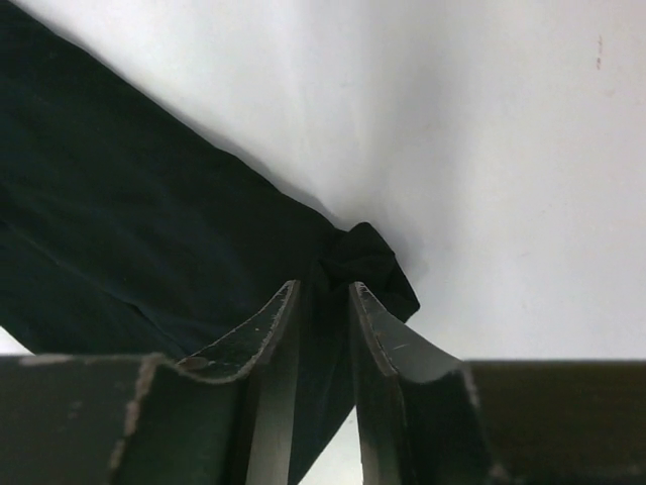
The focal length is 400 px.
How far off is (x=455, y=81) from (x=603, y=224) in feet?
0.242

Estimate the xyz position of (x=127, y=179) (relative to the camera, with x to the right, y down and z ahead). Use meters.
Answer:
(-0.104, -0.034, 0.203)

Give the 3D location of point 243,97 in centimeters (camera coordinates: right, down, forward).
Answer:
(-3.7, -6.6, 17.5)

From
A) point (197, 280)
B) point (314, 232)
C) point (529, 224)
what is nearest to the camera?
point (529, 224)

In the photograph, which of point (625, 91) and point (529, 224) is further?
point (529, 224)

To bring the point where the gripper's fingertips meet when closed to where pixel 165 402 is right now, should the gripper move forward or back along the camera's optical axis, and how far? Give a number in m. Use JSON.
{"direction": "back", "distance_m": 0.116}

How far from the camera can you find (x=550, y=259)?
0.494 feet

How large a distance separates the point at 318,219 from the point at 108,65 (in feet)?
0.445

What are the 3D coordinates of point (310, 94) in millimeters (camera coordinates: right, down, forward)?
(-7, -62, 163)

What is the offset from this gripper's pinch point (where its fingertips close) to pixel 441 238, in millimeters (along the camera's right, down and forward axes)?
(48, -19, 14)

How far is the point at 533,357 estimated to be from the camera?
0.167 metres

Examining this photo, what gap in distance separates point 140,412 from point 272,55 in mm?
161

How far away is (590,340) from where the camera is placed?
0.156 m

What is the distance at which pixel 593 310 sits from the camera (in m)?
0.151

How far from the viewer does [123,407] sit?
32mm

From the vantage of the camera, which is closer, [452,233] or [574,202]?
[574,202]

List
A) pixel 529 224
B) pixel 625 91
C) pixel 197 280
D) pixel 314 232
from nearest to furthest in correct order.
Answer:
pixel 625 91 < pixel 529 224 < pixel 314 232 < pixel 197 280

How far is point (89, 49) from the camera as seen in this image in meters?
0.199

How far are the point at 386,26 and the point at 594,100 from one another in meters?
0.075

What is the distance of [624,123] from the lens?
12.7 centimetres

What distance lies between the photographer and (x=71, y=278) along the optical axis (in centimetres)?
26.4

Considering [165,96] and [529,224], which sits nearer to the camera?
[529,224]

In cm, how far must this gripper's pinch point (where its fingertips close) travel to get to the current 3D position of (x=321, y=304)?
2.1

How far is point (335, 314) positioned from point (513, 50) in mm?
119

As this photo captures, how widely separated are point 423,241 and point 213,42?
0.414 feet

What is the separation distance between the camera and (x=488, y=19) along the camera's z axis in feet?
0.430

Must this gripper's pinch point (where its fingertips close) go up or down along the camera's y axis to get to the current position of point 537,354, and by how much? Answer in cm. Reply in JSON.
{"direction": "down", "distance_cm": 2.9}
